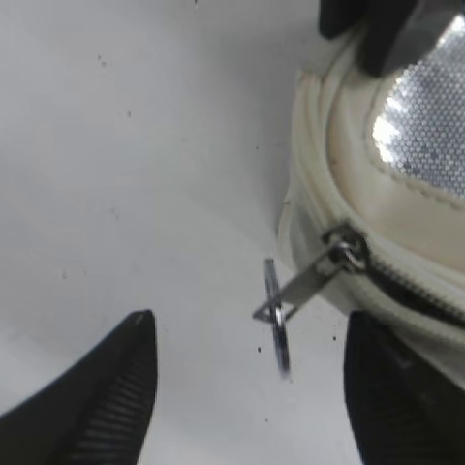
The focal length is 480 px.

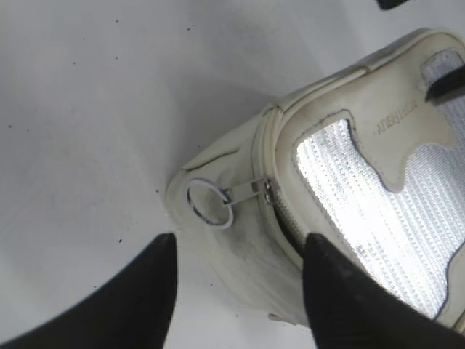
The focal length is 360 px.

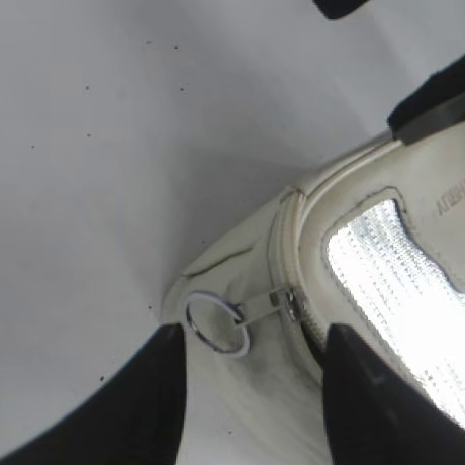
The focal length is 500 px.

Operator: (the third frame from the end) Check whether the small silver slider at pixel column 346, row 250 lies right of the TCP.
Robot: yes
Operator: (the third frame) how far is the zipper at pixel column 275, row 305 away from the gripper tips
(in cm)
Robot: 4.2 cm
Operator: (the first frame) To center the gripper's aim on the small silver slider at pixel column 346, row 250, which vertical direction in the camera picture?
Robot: up
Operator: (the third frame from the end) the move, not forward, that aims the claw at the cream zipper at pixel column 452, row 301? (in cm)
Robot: 4.0 cm right / 2.5 cm up
